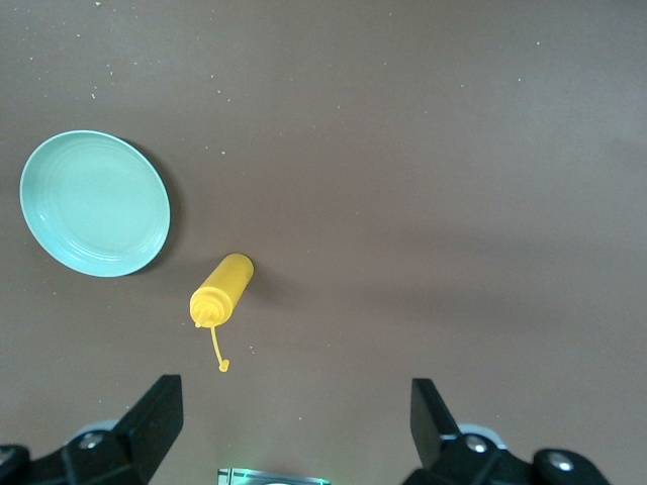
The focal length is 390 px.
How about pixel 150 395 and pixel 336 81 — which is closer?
pixel 150 395

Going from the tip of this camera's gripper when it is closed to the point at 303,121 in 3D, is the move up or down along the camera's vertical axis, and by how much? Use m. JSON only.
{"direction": "up", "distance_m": 0.220}

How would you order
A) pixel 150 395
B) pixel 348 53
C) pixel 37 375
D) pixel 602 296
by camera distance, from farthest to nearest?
pixel 37 375, pixel 602 296, pixel 348 53, pixel 150 395

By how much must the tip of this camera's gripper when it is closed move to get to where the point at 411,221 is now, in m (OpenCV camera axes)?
(0.130, -0.091, 0.381)

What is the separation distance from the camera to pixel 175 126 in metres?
0.513

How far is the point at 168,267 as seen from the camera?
0.569m

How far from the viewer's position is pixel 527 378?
24.32 inches

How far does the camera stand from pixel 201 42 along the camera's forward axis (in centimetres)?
48.5

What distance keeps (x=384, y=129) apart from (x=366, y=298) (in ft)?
0.788

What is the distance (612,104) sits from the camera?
1.651 ft

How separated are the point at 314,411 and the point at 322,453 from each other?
8.7 cm

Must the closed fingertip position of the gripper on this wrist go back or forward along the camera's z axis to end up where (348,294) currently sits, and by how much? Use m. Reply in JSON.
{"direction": "forward", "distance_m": 0.412}

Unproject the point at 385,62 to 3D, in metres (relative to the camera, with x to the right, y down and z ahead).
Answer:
(0.075, -0.230, 0.491)

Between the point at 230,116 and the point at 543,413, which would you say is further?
the point at 543,413

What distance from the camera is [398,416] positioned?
2.098 ft

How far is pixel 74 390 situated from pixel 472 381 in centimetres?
64.3

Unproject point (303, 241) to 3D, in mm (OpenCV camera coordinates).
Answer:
(-32, -3, 554)

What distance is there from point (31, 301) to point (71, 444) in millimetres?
613

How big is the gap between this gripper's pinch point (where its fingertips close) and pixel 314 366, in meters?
0.469

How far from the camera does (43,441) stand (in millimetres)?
657

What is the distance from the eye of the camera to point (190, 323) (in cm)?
59.5

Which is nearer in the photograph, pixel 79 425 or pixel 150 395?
pixel 150 395

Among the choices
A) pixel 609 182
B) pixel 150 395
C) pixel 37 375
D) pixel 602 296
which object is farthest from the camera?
pixel 37 375

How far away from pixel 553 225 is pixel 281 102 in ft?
1.351

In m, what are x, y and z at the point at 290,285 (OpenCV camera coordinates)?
(-0.052, 0.060, 0.574)

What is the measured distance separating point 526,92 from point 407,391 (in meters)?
0.468

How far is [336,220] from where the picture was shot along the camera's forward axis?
1.789 ft
